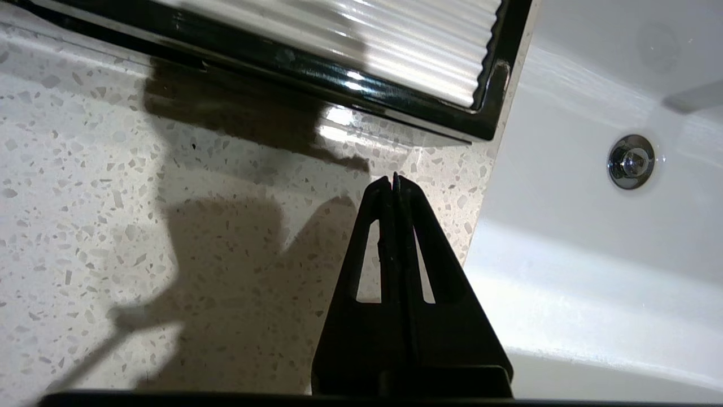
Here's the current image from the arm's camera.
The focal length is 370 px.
What is the depth value of the spot at pixel (585, 58), in centimeters?
33.8 centimeters
Find the depth of the spot at pixel (642, 51). In centimeters, please.
35.2 centimeters
Find the depth of the spot at pixel (203, 73). In centimeters, please.
15.3 centimeters
